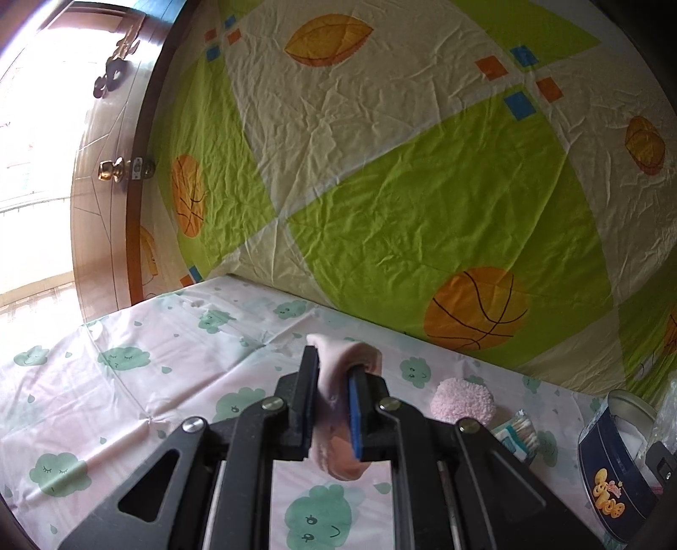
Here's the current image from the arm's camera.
How far into the scene is the spot at pixel x=250, y=387, counting from the camera in centimeters?
Approximately 23.5 centimeters.

Which is nearest the camera out of the soft pink puff located at x=339, y=423 and the table located at x=127, y=402?
The soft pink puff.

Tell me if the spot at pixel x=388, y=318 is farther away than the spot at pixel x=114, y=267.
Nope.

is the spot at pixel x=452, y=175 closer than 20 centimeters to the camera
Nope.

Guess how far the spot at pixel x=446, y=213 is from the lens. Give it in centimeters.
Approximately 28.9 centimeters.

